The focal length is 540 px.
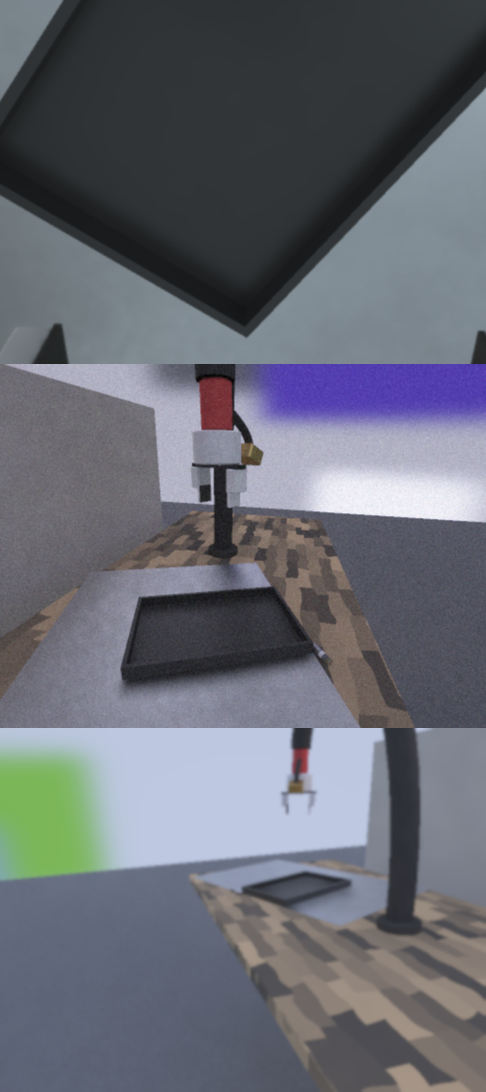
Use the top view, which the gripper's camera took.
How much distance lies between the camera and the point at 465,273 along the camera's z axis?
345 mm

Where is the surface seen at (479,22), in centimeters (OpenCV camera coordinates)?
(12.3, -8.2, 26.9)

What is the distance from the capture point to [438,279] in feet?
1.140

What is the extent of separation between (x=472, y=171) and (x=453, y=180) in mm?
12

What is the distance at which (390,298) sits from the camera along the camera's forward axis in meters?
0.355

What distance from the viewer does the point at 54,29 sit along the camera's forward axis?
0.859 feet

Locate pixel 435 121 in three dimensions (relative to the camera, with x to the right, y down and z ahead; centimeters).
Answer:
(10.2, -3.2, 28.0)

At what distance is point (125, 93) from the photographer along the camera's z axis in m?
0.294

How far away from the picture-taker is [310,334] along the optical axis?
0.370m

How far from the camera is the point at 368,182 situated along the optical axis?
30.7 centimetres

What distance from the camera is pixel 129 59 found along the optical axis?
0.286 metres

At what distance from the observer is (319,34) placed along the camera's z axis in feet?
0.904

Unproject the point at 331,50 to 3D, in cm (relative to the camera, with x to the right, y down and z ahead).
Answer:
(4.6, -6.9, 27.9)
